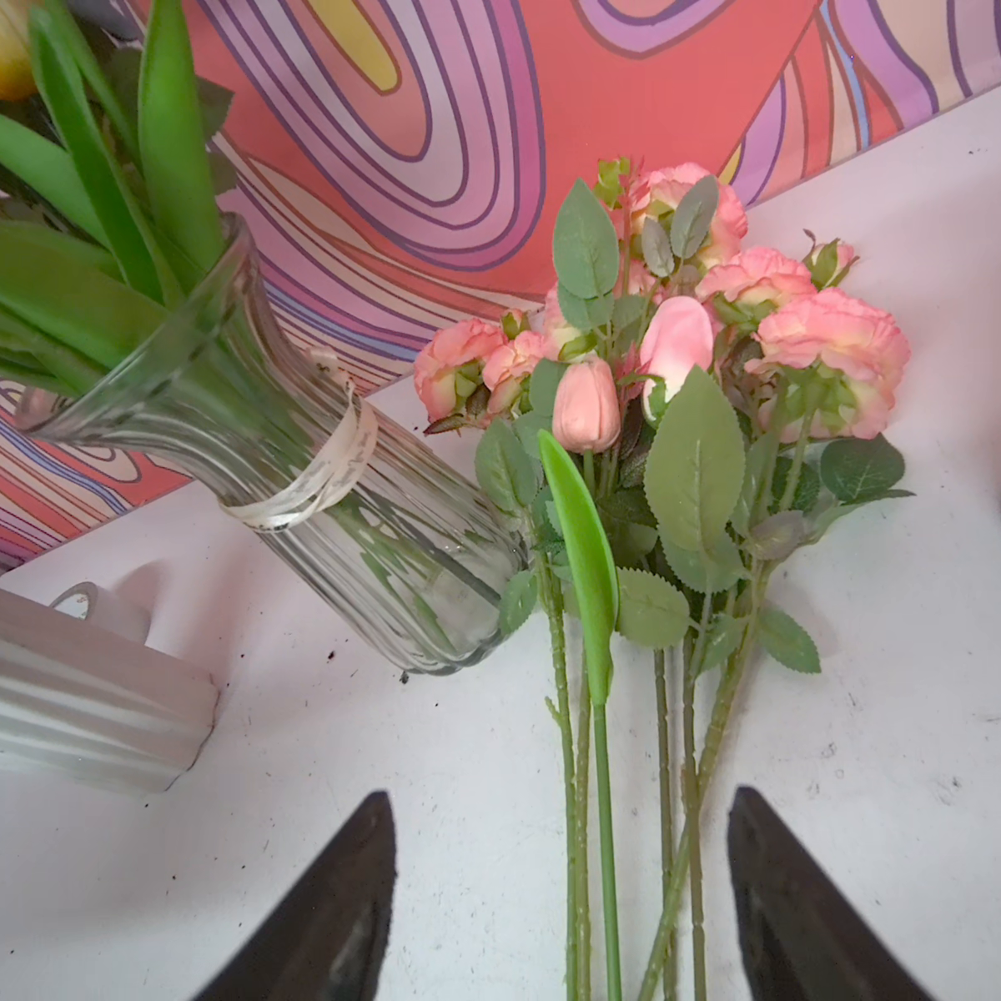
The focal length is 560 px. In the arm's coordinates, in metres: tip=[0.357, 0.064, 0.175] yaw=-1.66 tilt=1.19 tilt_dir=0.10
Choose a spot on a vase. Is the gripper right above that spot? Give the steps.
Vase: at (250, 411)
Spot straight below the gripper: (743, 914)
Offset right in the picture ≈ -0.120 m
Offset up in the picture ≈ 0.131 m
Picture right, in the arm's axes = (cos(yaw), sin(yaw)) = (cos(-1.66), sin(-1.66)) = (-0.089, -0.996)
Picture up, in the arm's axes = (-sin(yaw), cos(yaw)) = (0.996, -0.089)
Move = offset right × picture right + offset up × picture up = -0.120 × (-0.089, -0.996) + 0.131 × (0.996, -0.089) = (0.141, 0.108) m
Goal = tip + move = (0.357, 0.064) + (0.141, 0.108) = (0.498, 0.172) m
Distance to move = √(0.141² + 0.108²) = 0.178 m
Lined up (within 0.02 m)? 0.178 ≥ 0.02, so no
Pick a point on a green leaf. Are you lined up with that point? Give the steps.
Green leaf: at (784, 637)
Spot straight below the gripper: (743, 914)
Offset right in the picture ≈ 0.038 m
Offset up in the picture ≈ 0.091 m
Picture right, in the arm's axes = (cos(yaw), sin(yaw)) = (cos(-1.66), sin(-1.66)) = (-0.089, -0.996)
Picture up, in the arm's axes = (-sin(yaw), cos(yaw)) = (0.996, -0.089)
Move = offset right × picture right + offset up × picture up = 0.038 × (-0.089, -0.996) + 0.091 × (0.996, -0.089) = (0.087, -0.046) m
Goal = tip + move = (0.357, 0.064) + (0.087, -0.046) = (0.444, 0.018) m
Distance to move = √(0.087² + (-0.046)²) = 0.098 m
Lined up (within 0.02 m)? 0.098 ≥ 0.02, so no
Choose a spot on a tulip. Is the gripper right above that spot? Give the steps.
Tulip: at (0, 53)
Spot straight below the gripper: (743, 914)
Offset right in the picture ≈ -0.127 m
Offset up in the picture ≈ 0.171 m
Picture right, in the arm's axes = (cos(yaw), sin(yaw)) = (cos(-1.66), sin(-1.66)) = (-0.089, -0.996)
Picture up, in the arm's axes = (-sin(yaw), cos(yaw)) = (0.996, -0.089)
Move = offset right × picture right + offset up × picture up = -0.127 × (-0.089, -0.996) + 0.171 × (0.996, -0.089) = (0.182, 0.111) m
Goal = tip + move = (0.357, 0.064) + (0.182, 0.111) = (0.539, 0.175) m
Distance to move = √(0.182² + 0.111²) = 0.213 m
Lined up (within 0.02 m)? 0.213 ≥ 0.02, so no
